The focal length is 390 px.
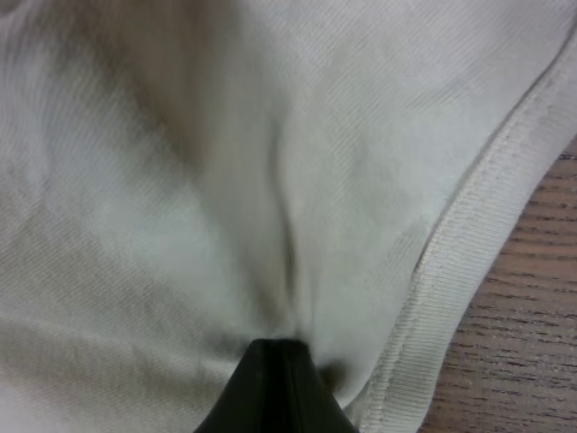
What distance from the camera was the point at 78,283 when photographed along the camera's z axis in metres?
0.097

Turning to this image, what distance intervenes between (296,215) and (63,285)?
6.2 centimetres

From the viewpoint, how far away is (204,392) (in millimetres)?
105

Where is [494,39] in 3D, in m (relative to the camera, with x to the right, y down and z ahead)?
(0.038, -0.033, 0.072)

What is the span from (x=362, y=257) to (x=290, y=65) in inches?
1.72

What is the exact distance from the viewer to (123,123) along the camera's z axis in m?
0.085

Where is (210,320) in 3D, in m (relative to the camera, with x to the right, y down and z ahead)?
(-0.019, 0.026, 0.097)

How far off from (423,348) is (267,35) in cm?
7.7

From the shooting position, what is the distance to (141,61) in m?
0.082

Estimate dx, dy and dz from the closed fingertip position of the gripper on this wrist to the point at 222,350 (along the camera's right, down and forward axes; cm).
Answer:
(-1.5, 0.0, 0.5)

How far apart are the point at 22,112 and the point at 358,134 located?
7.4 centimetres

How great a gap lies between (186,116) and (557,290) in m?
0.088

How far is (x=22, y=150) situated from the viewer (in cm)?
8.8

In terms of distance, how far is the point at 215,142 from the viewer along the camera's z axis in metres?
0.086

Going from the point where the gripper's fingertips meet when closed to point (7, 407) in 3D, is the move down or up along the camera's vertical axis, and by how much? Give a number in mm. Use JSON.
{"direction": "down", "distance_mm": 21}

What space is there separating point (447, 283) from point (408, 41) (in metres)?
0.051

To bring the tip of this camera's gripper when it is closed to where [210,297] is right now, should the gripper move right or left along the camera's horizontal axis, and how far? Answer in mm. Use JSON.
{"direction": "left", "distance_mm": 18}

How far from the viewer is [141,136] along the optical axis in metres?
0.085

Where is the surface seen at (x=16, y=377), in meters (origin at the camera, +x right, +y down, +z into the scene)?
(-0.077, 0.045, 0.109)

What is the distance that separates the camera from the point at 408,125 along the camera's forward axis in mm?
79

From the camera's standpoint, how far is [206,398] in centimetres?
10.6

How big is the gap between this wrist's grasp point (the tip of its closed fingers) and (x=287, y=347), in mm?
10
